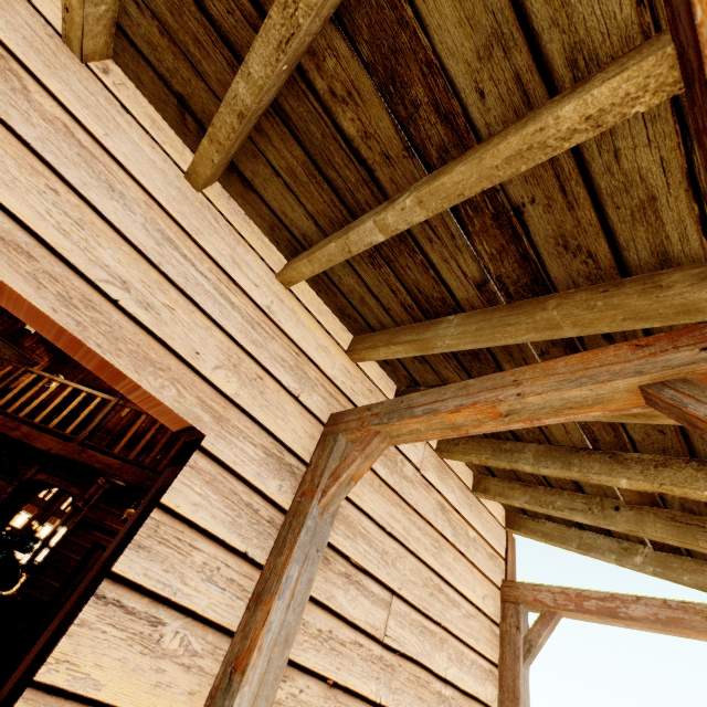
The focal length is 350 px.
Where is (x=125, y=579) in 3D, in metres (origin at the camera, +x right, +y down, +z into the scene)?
(-0.80, 0.80, 1.25)

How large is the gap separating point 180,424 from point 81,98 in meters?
1.56

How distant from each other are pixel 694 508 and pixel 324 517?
7.35 ft

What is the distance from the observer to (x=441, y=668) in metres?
2.29

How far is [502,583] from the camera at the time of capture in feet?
10.4

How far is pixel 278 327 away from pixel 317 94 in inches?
45.6

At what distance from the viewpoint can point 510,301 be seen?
1661 mm

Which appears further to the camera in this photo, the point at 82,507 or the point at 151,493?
the point at 82,507

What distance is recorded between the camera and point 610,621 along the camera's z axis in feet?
8.57

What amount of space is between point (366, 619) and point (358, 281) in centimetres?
191

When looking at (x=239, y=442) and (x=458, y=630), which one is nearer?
(x=239, y=442)

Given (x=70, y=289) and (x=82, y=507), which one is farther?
(x=82, y=507)

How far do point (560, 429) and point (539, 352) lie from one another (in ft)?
2.31

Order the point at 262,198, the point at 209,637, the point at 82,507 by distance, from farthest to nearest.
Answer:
1. the point at 82,507
2. the point at 262,198
3. the point at 209,637

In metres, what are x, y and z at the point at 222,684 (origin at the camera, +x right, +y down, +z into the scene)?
(-0.49, 1.24, 1.32)

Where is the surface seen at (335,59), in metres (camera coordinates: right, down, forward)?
(-0.07, -1.05, 1.26)

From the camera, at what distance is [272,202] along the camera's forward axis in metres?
1.97

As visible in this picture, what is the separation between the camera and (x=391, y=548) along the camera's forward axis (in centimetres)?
227

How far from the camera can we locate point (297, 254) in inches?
86.8

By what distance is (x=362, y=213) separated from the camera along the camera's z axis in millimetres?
1717

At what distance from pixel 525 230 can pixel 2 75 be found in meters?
2.16

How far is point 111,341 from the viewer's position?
142cm

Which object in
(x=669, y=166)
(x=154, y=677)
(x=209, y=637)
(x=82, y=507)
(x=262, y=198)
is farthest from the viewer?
(x=82, y=507)
